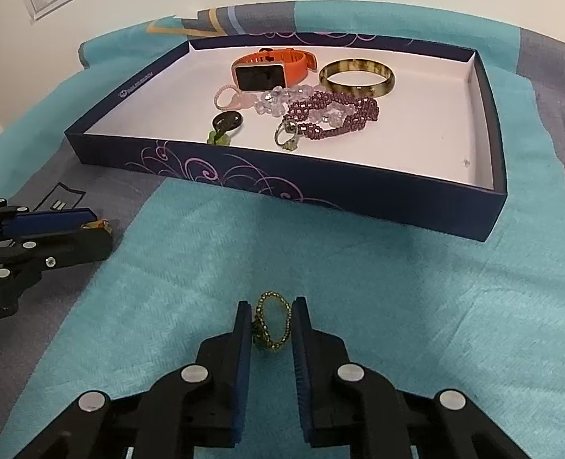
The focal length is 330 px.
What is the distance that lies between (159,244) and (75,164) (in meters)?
0.148

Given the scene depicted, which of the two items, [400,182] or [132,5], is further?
[132,5]

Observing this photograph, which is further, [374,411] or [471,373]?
[471,373]

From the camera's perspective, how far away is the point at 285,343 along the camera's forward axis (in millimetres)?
124

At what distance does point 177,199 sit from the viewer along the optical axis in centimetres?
18.9

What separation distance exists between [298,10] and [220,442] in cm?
39.7

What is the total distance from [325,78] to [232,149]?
0.406 feet

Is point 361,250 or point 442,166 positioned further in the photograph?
point 442,166

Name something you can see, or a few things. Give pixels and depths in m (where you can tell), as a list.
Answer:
- gold-rimmed ring [271,321]
- cloth-covered tabletop [375,287]: 0.134 m
- tray [321,184]: 0.155 m

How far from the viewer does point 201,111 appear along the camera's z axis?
25.2 cm

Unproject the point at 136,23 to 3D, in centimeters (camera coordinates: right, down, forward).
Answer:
(-23.4, -33.7, 42.8)

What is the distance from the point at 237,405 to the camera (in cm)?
6.9

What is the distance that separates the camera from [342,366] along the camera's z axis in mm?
76

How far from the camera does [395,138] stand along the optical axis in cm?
19.5

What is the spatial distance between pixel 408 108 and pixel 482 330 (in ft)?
0.537

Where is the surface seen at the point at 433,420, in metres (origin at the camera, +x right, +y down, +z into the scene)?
(0.035, 0.044, 0.062)

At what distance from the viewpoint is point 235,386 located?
7.4 centimetres

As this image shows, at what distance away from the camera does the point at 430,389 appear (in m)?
0.102
